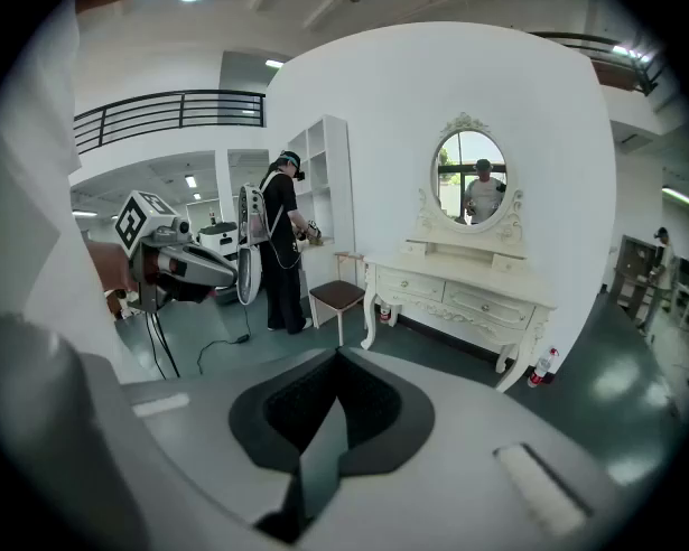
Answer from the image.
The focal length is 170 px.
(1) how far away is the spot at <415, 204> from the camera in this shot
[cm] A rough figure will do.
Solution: 97cm
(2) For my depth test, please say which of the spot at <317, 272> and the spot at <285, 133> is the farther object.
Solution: The spot at <285, 133>
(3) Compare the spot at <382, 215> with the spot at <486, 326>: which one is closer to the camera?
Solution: The spot at <486, 326>
